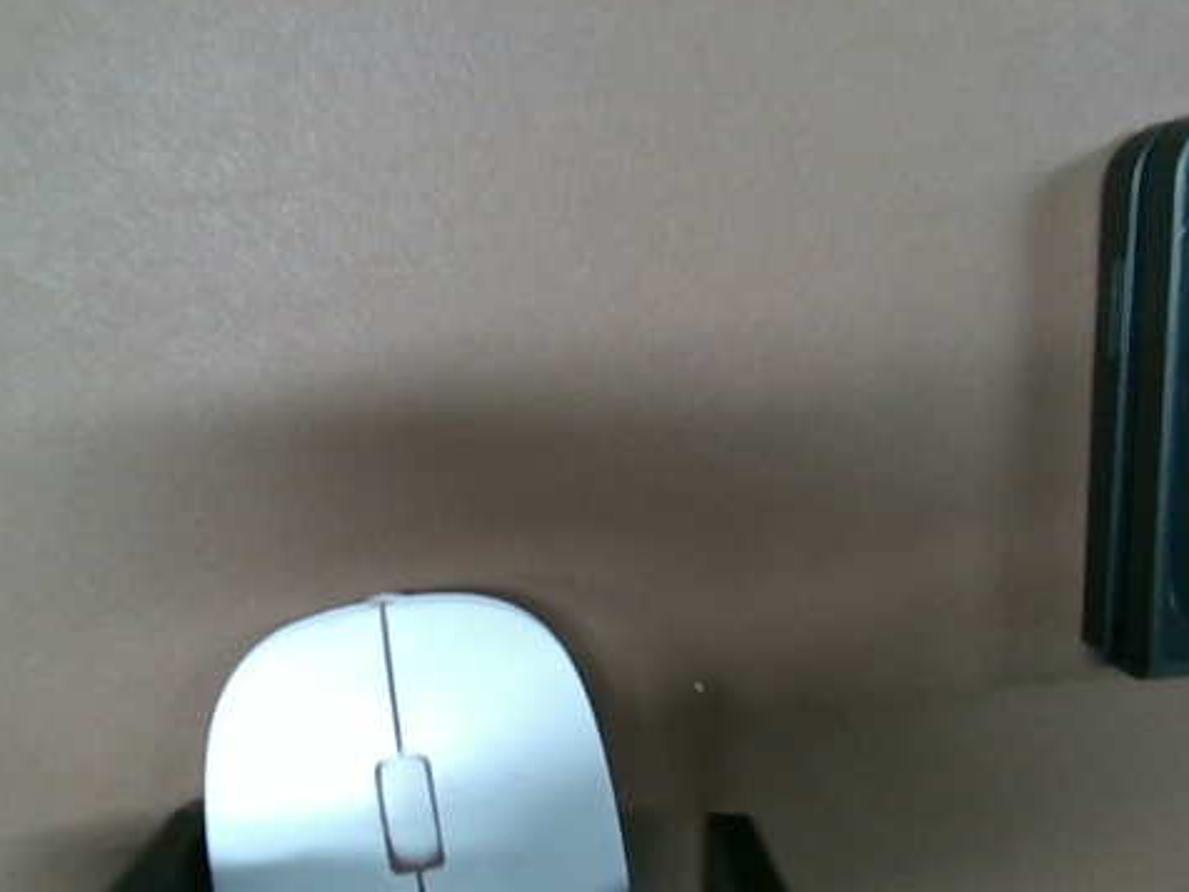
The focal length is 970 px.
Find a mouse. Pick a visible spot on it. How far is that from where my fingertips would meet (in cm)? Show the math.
Where the fingertips would meet: pixel (461, 849), depth: about 16.4 cm
Mouse: pixel (410, 820), depth: about 13.1 cm
Forward = object depth - fingertip depth = 13.1 - 16.4 = -3.3 cm
Right of the fingertips: about -0.5 cm
Down from the fingertips: about -1.6 cm
Total distance = sqrt(forward^2 + right^2 + down^2) = sqrt((-3.3)^2 + (-0.5)^2 + (-1.6)^2) = 3.7 cm
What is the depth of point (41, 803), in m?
0.14
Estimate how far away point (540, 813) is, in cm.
13.3
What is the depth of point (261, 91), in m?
0.13
